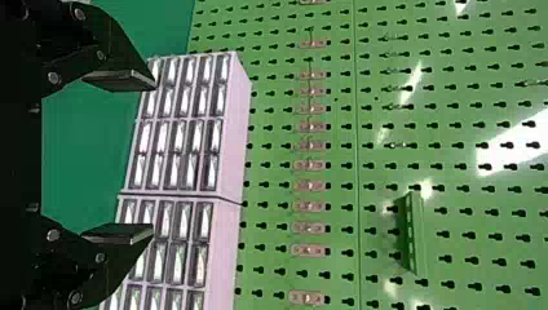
Let me check the distance from the green bracket located at (416,238) to the point at (234,283). (Unit: inches) Tell me briefly.
Roughly 15.8 inches in a straight line.

what is distance between the point at (456,132) and the point at (322,293)
(Unit: inches) Tell me briefly.
Around 18.8 inches.

Compute the depth of the green bracket located at (416,238) in camera coordinates. (Unit: inches) Tell me briefly.
I'd say 21.2 inches.

